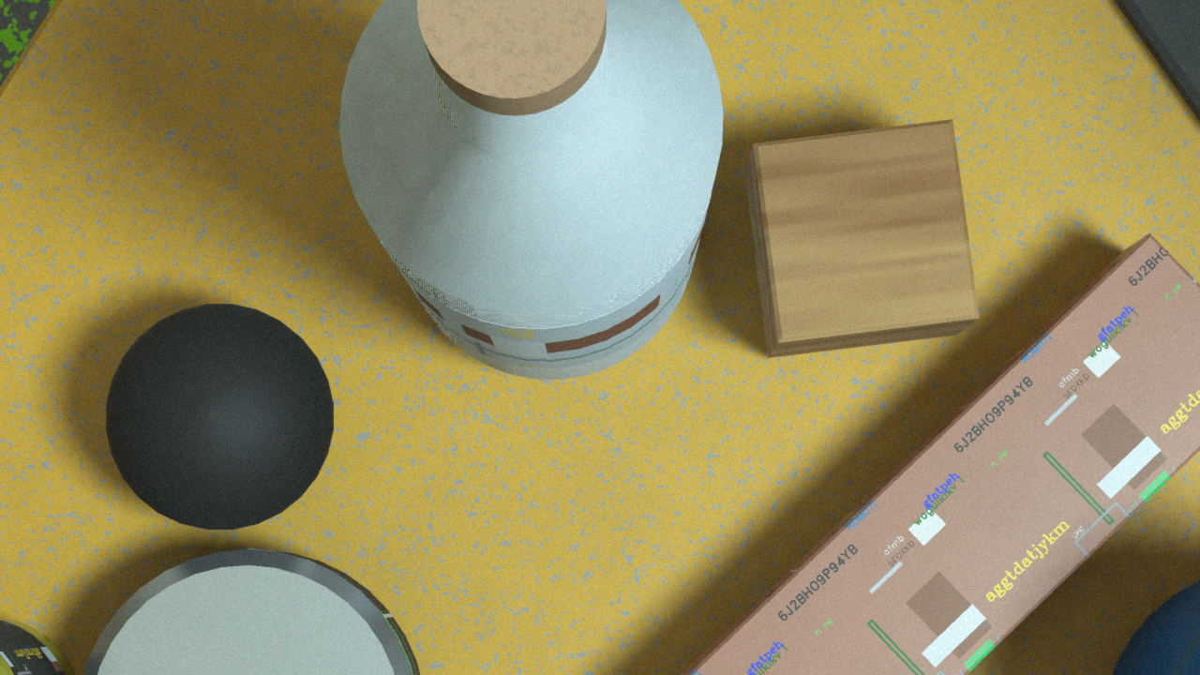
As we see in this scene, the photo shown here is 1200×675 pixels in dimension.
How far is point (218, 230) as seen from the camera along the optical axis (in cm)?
76.0

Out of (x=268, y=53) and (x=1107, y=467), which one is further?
(x=268, y=53)

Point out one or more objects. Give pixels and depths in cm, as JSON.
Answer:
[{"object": "cube", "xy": [861, 238], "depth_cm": 71.0}]

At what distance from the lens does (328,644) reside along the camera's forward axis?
2.349 ft

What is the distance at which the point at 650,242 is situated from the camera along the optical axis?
56.4cm

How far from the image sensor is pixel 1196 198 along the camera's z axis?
0.760m

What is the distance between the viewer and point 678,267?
2.055 feet

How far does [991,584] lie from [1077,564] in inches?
0.86

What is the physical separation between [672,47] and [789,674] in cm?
21.2

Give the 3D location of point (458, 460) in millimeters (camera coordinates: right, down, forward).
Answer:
(-37, 32, 755)

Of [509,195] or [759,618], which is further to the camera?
[759,618]

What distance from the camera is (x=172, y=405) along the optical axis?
700mm

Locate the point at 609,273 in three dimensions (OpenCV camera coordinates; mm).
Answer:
(2, -12, 564)

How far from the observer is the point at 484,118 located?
19.20 inches

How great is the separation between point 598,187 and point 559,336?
95 millimetres

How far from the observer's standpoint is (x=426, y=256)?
56.4 cm

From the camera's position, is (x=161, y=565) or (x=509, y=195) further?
(x=161, y=565)
